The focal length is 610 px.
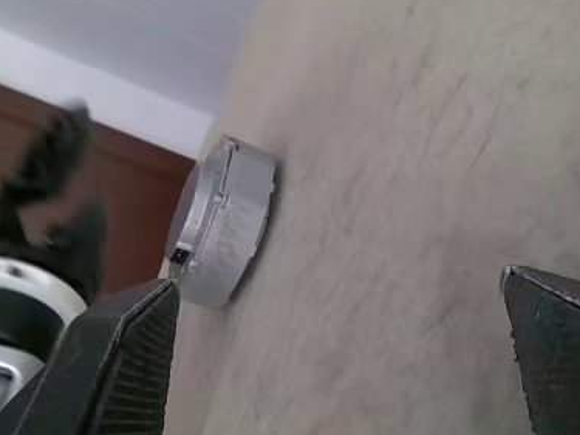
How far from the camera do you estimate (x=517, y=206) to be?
0.392ft

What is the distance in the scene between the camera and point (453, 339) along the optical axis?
0.12 meters

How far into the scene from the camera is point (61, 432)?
2.36 inches

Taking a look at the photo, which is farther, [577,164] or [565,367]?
[577,164]

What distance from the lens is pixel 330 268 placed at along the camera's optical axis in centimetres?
19.6

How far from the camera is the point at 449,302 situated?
0.417ft

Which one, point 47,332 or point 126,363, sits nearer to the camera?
point 126,363

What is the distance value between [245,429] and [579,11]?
17.0 cm

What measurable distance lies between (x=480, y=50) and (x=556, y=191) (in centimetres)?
5.6

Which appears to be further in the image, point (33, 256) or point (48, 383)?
point (33, 256)

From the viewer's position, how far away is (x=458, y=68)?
0.530 ft

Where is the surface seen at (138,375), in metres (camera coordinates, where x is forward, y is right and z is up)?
(0.077, -0.019, -0.020)

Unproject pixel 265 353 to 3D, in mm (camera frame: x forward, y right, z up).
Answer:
(228, -9, -51)

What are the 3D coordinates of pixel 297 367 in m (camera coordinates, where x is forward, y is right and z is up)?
(0.192, 0.003, -0.048)

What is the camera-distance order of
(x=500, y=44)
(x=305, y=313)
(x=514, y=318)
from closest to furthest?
(x=514, y=318), (x=500, y=44), (x=305, y=313)

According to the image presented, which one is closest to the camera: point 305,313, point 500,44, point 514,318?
point 514,318

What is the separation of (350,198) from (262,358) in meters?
0.07

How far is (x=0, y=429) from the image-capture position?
62 mm

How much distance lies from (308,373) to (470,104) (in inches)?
3.56

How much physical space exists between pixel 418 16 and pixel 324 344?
10.9 centimetres

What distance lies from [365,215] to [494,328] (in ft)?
0.26

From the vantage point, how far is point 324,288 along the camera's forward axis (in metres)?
0.20

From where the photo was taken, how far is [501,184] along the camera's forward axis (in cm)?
12.6
